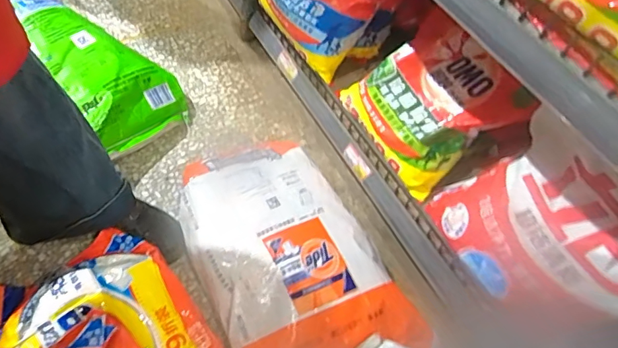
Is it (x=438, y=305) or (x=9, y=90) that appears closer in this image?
(x=9, y=90)

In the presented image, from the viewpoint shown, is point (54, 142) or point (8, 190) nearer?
point (54, 142)

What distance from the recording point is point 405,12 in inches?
41.90

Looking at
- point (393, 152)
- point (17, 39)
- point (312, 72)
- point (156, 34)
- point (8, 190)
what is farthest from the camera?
point (156, 34)

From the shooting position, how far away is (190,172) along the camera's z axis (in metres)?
0.858

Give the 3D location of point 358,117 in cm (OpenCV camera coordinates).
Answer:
(9.0, -11.0, 95.4)

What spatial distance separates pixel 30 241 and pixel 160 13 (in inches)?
27.64

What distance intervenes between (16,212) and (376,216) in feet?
2.225

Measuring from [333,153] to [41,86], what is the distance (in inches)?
24.77

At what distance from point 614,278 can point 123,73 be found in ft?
2.811

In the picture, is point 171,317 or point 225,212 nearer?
point 171,317

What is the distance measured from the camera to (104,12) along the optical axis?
1.177 metres

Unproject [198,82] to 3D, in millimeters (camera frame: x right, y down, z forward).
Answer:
(-268, -221, 1104)

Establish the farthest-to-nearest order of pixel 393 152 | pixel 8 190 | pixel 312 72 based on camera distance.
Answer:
pixel 312 72
pixel 393 152
pixel 8 190

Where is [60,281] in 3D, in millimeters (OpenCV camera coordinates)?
(-390, 170, 694)

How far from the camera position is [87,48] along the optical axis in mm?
937

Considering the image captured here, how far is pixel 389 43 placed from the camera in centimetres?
109.7

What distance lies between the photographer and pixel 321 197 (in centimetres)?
86.0

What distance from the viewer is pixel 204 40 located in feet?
3.862

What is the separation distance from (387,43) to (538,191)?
0.502 meters

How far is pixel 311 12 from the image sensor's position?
947 millimetres

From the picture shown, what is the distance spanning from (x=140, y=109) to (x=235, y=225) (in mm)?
341

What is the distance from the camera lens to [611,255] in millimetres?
670
